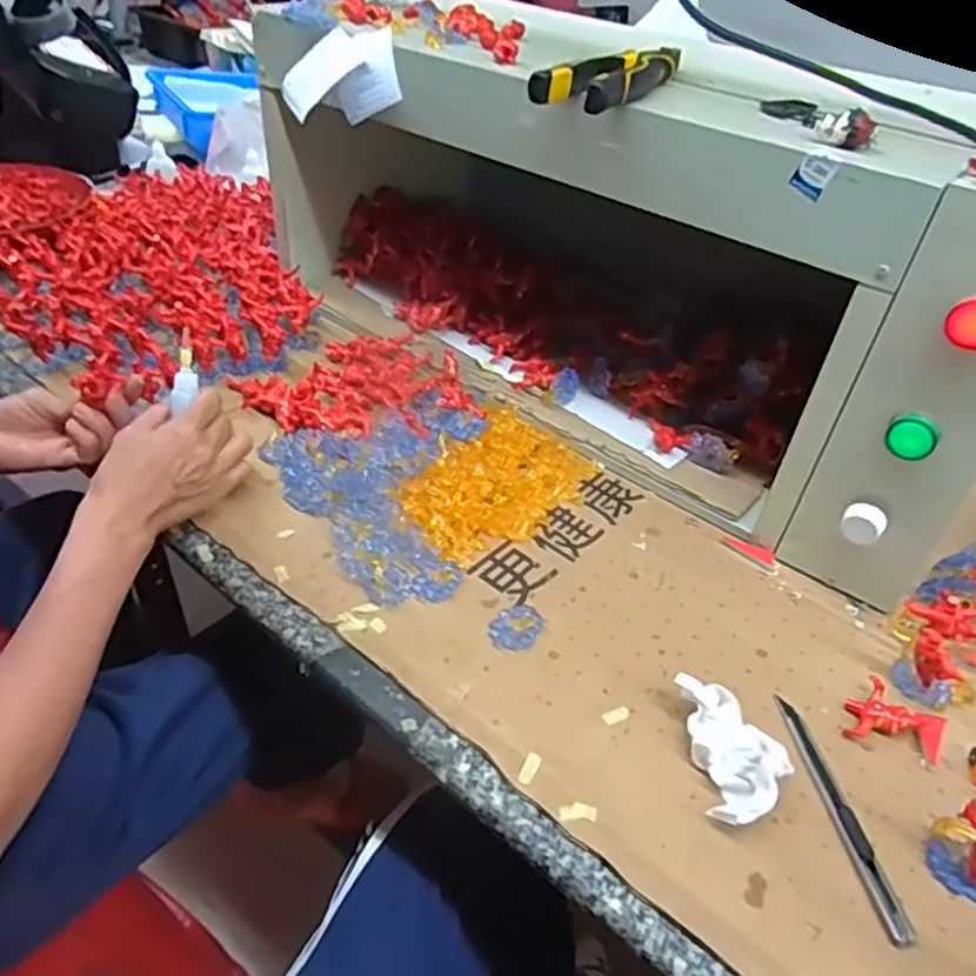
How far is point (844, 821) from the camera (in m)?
0.40
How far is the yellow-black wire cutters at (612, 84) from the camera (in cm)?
49.5
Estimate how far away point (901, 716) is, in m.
0.44
